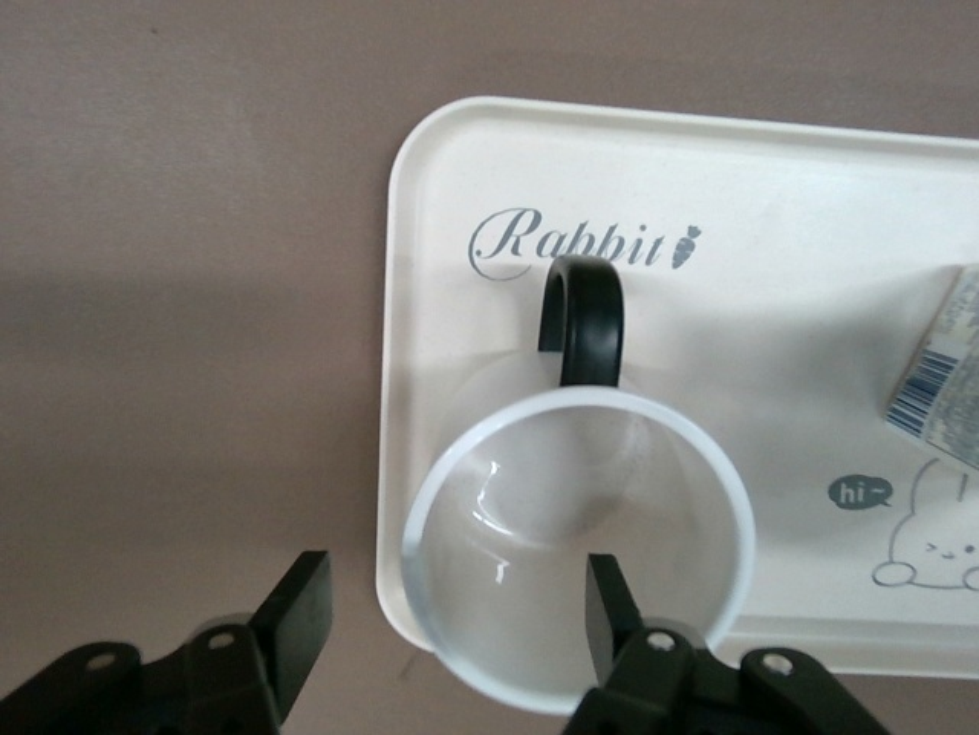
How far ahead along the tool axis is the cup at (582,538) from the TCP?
82 mm

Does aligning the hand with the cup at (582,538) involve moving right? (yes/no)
yes

